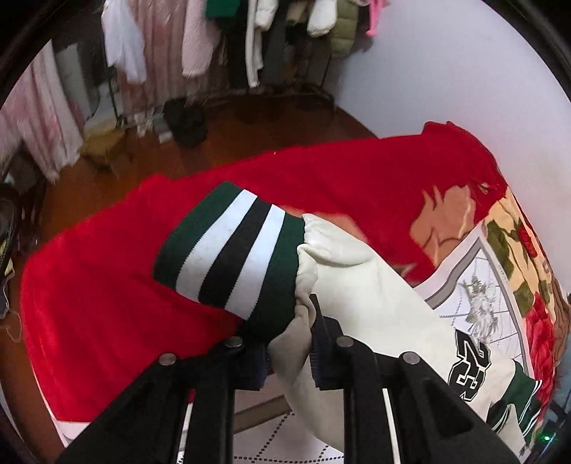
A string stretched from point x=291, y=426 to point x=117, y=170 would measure 1130 millimetres.
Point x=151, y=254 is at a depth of 185 millimetres.
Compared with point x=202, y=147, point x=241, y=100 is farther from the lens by 272 millimetres.
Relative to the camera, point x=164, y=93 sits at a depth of 896 millimetres.
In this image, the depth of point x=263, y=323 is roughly 89 millimetres.
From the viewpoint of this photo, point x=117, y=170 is 765 millimetres away.
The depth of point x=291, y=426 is 140 millimetres.
